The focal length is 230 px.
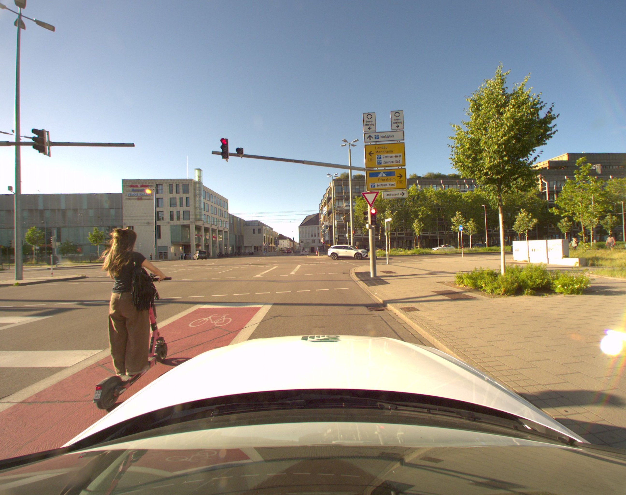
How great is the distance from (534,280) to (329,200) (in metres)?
67.8

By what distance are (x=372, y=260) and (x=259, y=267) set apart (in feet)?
37.2

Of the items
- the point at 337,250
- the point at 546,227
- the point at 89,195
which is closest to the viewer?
the point at 337,250

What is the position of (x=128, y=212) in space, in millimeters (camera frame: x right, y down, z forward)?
(-48728, -8612, 60344)

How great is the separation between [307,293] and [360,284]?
2.59 meters

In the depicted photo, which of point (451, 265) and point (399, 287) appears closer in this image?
point (399, 287)

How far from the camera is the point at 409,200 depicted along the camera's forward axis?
6008 cm

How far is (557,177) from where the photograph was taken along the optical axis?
70.1 meters

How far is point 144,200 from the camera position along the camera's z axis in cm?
6066

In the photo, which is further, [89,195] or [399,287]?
[89,195]

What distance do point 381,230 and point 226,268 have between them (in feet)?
163

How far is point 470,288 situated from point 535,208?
255ft

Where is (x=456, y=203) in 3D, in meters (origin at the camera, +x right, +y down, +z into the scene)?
(36.66, -10.99, 61.92)

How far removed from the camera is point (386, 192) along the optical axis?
1108 cm

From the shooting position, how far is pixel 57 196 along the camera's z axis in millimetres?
59265

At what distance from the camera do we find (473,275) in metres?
7.22

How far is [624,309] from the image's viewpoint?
4.41m

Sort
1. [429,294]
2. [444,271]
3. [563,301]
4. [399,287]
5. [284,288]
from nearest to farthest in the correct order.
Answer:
[563,301] → [429,294] → [399,287] → [284,288] → [444,271]

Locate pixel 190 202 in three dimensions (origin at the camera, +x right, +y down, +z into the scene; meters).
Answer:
(-33.38, -11.20, 61.66)

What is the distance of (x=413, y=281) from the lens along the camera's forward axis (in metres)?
9.11

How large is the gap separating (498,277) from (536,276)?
3.83 ft

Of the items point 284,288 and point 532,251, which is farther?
point 532,251

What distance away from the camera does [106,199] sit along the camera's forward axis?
198 ft
